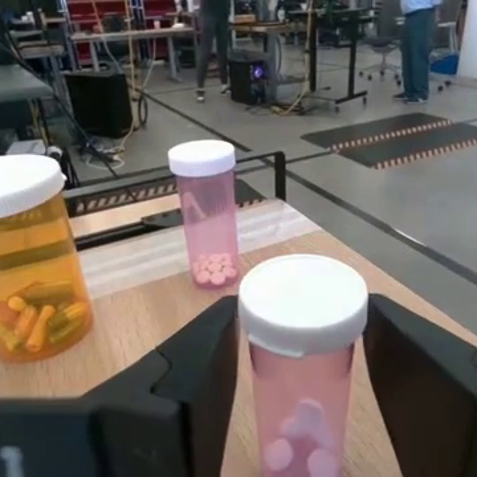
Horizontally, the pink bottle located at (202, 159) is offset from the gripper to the left.
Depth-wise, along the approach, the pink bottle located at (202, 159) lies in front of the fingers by 0.072 metres.
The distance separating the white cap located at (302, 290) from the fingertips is 0.022 metres.
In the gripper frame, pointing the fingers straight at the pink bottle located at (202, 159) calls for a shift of 0.034 metres to the left and 0.026 metres up.
